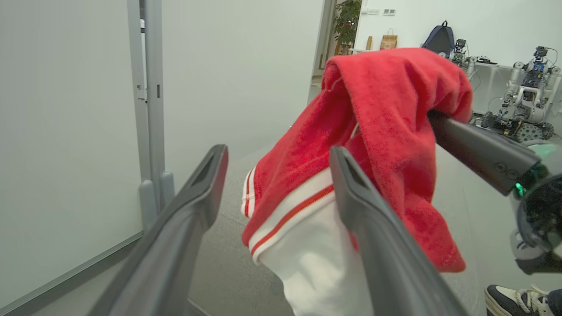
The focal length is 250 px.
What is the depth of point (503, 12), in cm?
272.8
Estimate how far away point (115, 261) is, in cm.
73.3
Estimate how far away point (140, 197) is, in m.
0.744
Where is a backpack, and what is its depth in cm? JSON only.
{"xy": [440, 39], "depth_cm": 312.8}
